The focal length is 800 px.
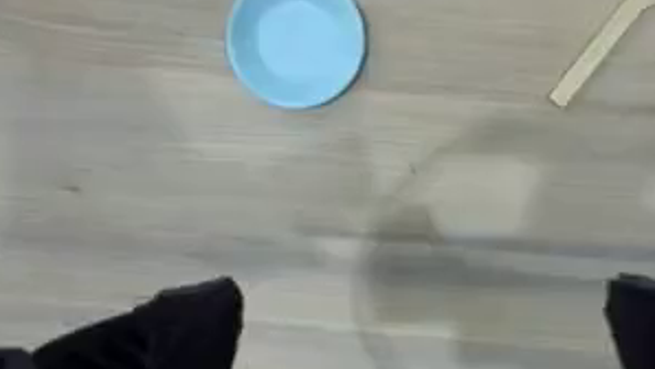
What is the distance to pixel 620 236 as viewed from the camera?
46.4cm

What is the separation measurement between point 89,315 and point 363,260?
6.71 inches

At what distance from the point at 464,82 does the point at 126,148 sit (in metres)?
0.204

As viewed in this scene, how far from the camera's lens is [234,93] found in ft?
1.600

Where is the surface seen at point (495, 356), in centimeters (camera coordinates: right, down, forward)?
(10.2, 10.5, 47.5)

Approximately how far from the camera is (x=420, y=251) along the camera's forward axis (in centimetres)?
47.8

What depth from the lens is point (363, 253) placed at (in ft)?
1.581

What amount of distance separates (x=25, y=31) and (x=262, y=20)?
14.0 cm

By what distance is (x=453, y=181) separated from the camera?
47.4 centimetres

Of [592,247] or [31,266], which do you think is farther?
[31,266]

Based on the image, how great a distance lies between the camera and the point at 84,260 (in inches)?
19.73

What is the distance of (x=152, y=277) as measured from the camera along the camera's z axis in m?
0.497

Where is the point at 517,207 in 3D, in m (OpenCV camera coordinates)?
(0.113, 0.014, 0.470)

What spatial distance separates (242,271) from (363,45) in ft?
0.499

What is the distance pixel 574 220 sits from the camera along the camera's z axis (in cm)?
46.7

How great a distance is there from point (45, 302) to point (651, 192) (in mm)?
370

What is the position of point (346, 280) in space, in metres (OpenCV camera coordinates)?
(0.012, 0.058, 0.484)

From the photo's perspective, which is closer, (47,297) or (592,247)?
(592,247)

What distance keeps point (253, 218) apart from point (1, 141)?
0.510 ft

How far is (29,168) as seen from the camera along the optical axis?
50.3 cm
